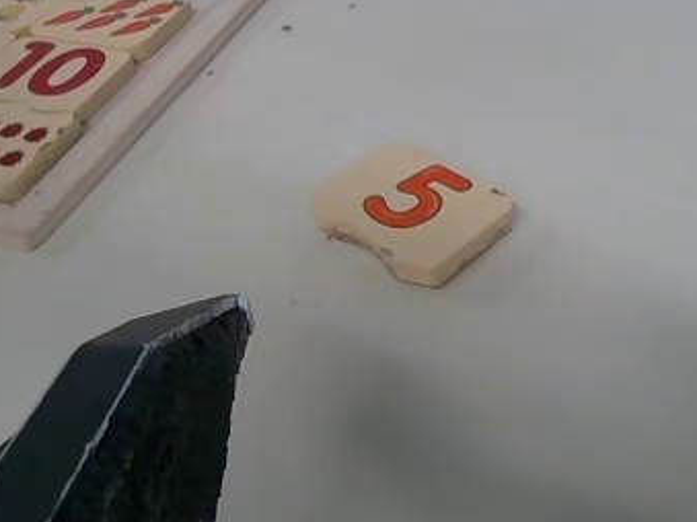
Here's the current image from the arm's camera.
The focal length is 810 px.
Q: The spot at (350,169) further away than the spot at (578,251)? Format: JSON
A: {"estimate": true}
Q: Has the loose number tile near (412,210) got more than 7 cm of space between it and the camera? Format: JSON
A: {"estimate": true}
Q: Find the real distance, not the image one, between the loose number tile near (412,210) and the spot at (385,225). (Unit: cm) Format: JSON
A: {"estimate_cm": 0.6}
Q: The spot at (391,237) — depth in cm? Format: JSON
A: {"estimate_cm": 15.2}
Q: Taking the spot at (149,323) as the reference, how far behind it is the spot at (11,262) in depth in cm? Format: JSON
A: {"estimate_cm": 7.9}
Q: How far back from the lens is the spot at (321,222) in cm? Format: JSON
A: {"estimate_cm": 16.0}
Q: How far do you reckon the spot at (350,169) is from the spot at (391,237) in cm? Format: JSON
A: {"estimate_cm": 2.4}
Q: Estimate the distance from the camera to the spot at (385,225). (Unit: cm) Format: JSON
A: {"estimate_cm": 15.4}
